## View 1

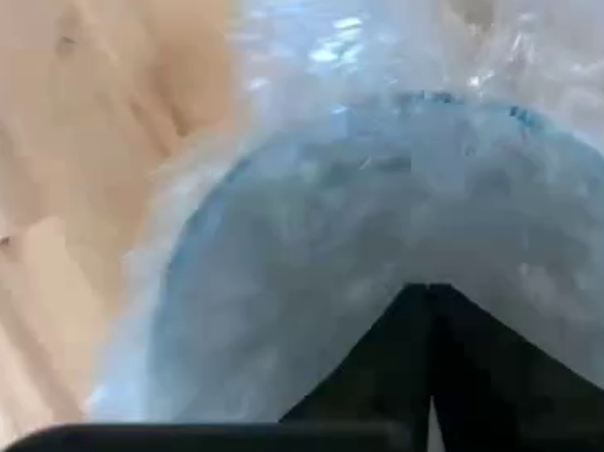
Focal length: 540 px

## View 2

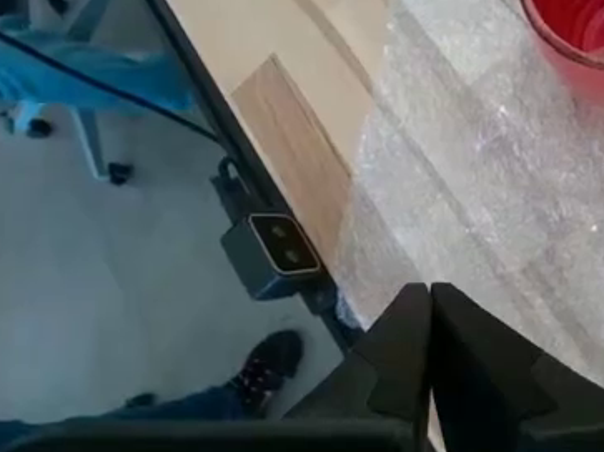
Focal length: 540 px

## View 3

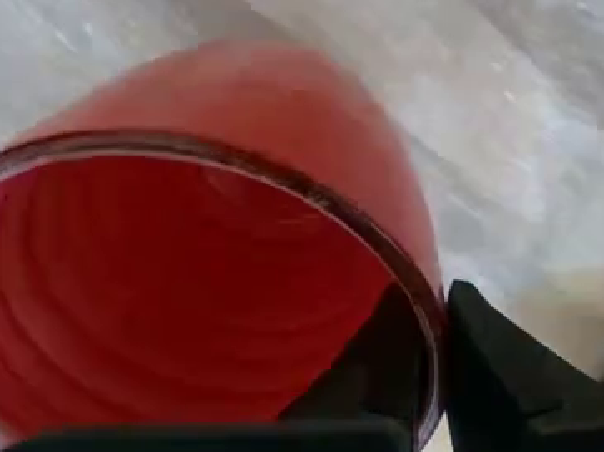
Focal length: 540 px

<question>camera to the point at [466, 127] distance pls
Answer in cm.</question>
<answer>19.2</answer>
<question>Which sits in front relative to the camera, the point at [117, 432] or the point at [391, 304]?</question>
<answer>point at [117, 432]</answer>
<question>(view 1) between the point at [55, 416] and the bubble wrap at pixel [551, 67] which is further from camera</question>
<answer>point at [55, 416]</answer>
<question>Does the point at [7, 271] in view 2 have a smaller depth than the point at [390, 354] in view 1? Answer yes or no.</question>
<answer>no</answer>
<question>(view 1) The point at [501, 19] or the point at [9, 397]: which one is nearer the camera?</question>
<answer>point at [501, 19]</answer>
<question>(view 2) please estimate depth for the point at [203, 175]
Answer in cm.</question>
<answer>137.4</answer>
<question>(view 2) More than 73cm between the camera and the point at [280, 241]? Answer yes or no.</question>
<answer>no</answer>
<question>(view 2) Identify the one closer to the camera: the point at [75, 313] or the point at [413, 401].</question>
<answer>point at [413, 401]</answer>
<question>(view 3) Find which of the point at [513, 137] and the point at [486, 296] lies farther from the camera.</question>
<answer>point at [486, 296]</answer>
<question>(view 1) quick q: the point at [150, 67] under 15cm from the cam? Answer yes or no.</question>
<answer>no</answer>
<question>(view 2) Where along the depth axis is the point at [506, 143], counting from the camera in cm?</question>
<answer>28.9</answer>
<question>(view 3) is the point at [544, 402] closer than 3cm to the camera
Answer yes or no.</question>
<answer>no</answer>
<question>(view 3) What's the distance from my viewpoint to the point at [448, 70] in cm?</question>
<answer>18.2</answer>
